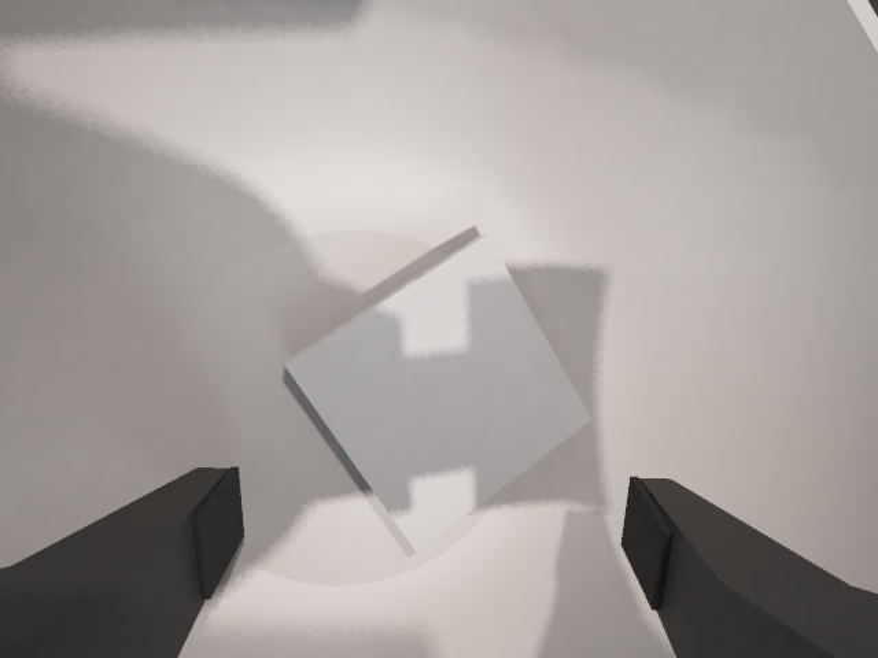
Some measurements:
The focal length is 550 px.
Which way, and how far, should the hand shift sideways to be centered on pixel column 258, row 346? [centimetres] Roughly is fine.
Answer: Left by 3 centimetres.
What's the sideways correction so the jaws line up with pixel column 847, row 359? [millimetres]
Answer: Right by 77 millimetres.
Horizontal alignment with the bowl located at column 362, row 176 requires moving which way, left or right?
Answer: Left.
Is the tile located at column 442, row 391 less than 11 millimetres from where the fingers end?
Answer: Nope.
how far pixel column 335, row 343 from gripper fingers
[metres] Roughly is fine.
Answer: 0.04 metres.
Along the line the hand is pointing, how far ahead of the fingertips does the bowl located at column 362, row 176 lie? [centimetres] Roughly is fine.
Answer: 2 centimetres.
